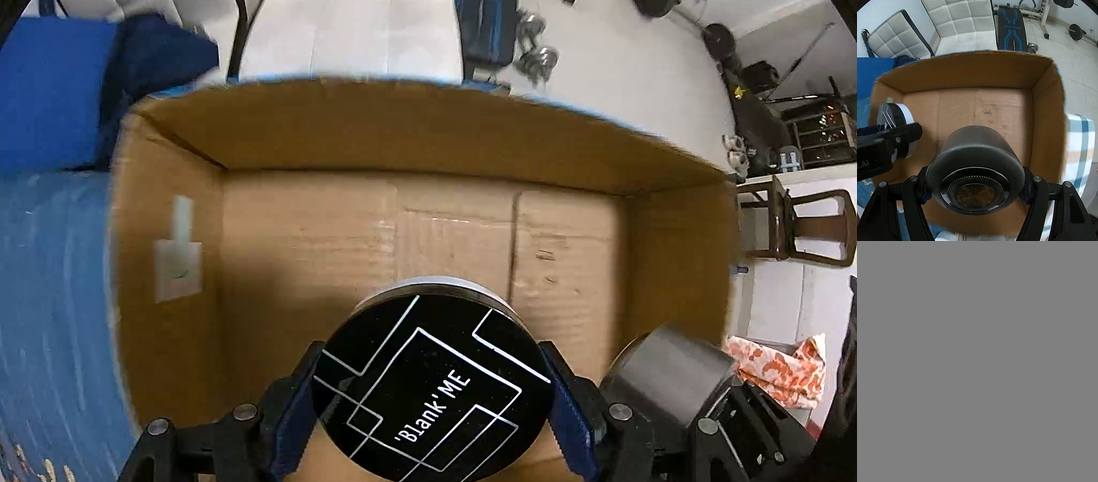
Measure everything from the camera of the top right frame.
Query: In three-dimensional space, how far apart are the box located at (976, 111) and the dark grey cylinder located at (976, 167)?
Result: About 15.4 centimeters
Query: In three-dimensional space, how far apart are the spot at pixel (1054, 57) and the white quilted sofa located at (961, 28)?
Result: About 100.2 centimeters
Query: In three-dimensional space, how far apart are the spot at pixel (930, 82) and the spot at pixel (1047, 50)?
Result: About 131.5 centimeters
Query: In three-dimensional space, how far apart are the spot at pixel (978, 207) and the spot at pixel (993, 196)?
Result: About 1.7 centimeters
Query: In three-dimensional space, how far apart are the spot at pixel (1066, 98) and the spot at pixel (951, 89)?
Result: About 110.1 centimeters
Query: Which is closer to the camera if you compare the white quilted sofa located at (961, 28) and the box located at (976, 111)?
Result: The box
